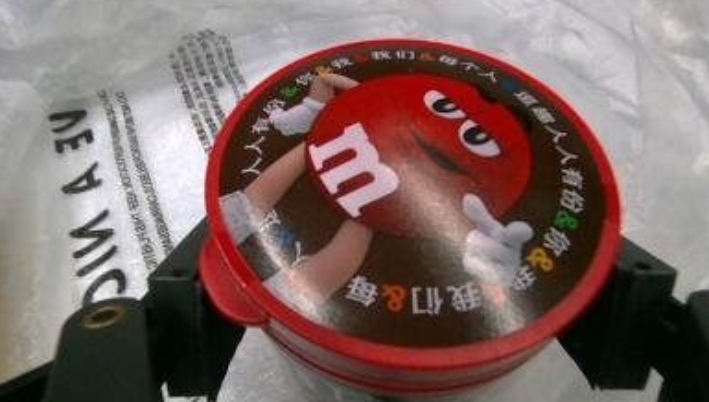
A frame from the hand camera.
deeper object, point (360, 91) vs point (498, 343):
point (360, 91)
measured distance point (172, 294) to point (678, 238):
16.7 cm
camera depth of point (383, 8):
19.4 cm
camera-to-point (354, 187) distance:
6.4 cm
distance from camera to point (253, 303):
5.7 cm
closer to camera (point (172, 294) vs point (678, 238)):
point (172, 294)
